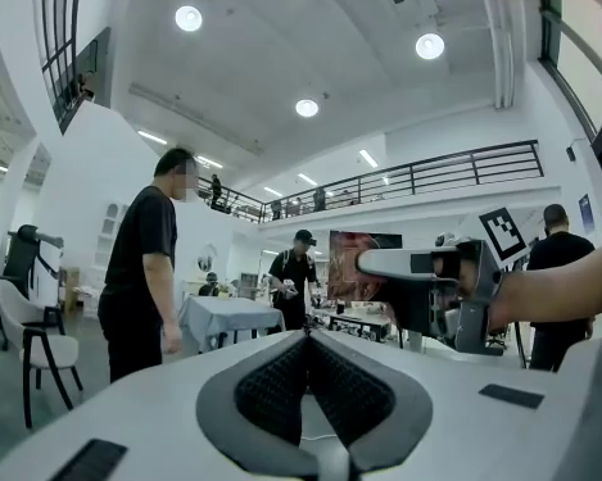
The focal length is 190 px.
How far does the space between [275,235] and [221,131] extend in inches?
193.01

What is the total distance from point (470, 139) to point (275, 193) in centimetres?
971.9

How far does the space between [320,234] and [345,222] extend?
4.011 ft

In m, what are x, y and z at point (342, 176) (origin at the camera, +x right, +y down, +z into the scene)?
(2.011, -3.169, 9.136)

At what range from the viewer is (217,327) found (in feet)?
4.92

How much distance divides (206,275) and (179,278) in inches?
27.53

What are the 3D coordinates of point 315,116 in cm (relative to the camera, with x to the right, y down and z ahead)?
(46.9, -433.8, 604.1)

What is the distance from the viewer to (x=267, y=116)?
20.501 ft

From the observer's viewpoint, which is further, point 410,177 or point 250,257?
point 250,257

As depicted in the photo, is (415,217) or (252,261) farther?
(252,261)

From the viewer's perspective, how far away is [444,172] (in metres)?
3.88

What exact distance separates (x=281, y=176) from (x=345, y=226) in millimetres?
5609

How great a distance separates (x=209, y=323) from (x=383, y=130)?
6525mm

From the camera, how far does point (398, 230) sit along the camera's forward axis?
198.53 inches

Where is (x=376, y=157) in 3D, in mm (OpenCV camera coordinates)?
(3153, -3504, 7402)

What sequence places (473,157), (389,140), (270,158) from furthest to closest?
(270,158)
(389,140)
(473,157)

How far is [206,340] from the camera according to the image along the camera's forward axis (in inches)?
57.84

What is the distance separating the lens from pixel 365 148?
7.03 m

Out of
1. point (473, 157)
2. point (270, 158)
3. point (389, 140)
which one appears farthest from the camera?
point (270, 158)

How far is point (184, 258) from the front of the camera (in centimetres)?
415.8

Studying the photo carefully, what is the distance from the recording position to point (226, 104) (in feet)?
19.04

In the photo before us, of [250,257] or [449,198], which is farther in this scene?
[250,257]

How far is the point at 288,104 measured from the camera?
5699mm
